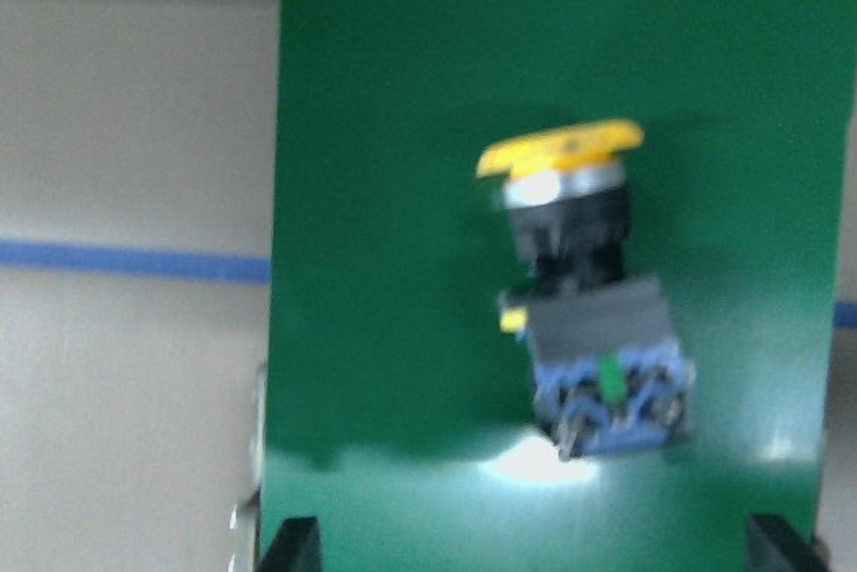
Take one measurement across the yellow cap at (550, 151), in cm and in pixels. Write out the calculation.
Physical size ≈ 4.1 cm
Opposite edges: (478, 165), (642, 135)
Size in pixels = √((642 − 478)² + (165 − 135)²) = 167 px
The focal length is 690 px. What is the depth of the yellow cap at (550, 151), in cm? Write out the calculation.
Distance from the camera = focal length × physical size ÷ size in pixels = 690 × 4.1 ÷ 167 = 16.9 cm
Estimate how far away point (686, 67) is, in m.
0.174
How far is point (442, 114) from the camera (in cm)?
17.4
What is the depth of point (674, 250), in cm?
17.8
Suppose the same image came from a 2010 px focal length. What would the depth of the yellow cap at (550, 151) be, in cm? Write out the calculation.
Distance from the camera = focal length × physical size ÷ size in pixels = 2010 × 4.1 ÷ 167 = 49.3 cm
